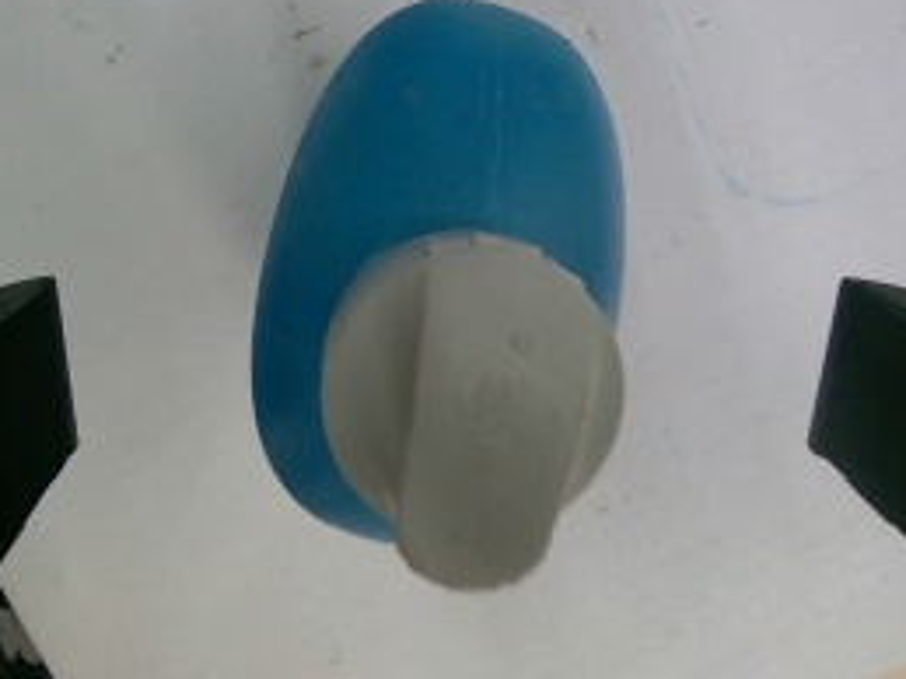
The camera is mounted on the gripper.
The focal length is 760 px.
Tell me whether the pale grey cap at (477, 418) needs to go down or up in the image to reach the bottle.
Up.
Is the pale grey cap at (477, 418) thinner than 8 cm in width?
Yes.
